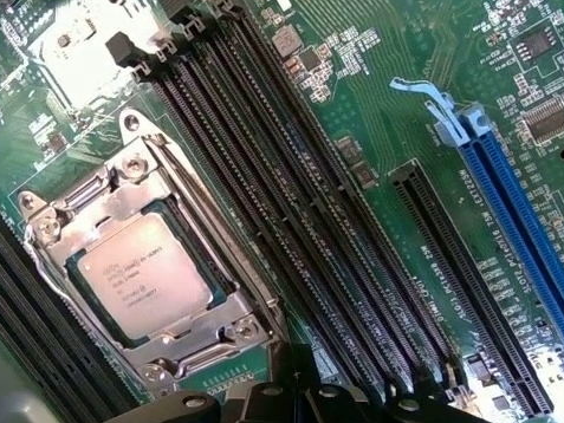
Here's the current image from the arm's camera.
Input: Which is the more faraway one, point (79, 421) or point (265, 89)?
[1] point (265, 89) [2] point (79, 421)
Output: 2
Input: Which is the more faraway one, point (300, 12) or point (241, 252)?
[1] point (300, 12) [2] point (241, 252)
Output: 2
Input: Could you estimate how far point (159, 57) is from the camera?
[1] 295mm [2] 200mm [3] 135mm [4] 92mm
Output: 3
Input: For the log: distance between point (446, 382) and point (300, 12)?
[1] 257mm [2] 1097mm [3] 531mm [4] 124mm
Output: 4
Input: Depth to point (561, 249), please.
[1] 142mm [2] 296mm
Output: 1
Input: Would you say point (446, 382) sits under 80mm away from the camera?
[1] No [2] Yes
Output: 1
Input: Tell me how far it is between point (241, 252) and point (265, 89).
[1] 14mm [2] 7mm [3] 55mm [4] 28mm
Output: 3
